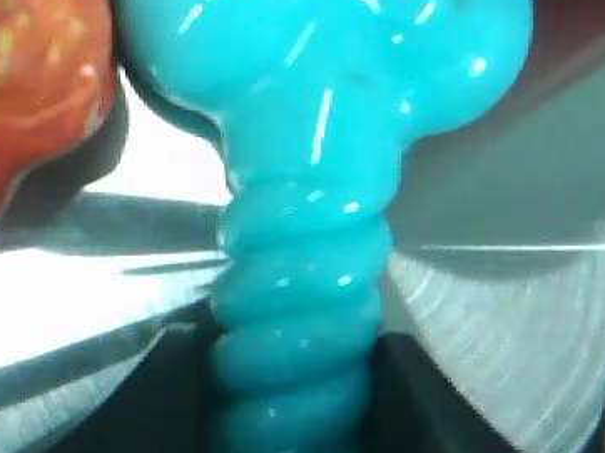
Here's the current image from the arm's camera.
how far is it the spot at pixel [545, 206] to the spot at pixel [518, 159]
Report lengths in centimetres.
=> 0.9
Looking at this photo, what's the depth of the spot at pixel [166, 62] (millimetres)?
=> 106
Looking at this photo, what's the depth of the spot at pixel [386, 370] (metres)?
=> 0.106
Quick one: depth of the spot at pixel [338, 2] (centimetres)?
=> 10.9
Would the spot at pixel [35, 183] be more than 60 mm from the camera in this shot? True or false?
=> True
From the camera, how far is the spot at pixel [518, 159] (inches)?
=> 5.6
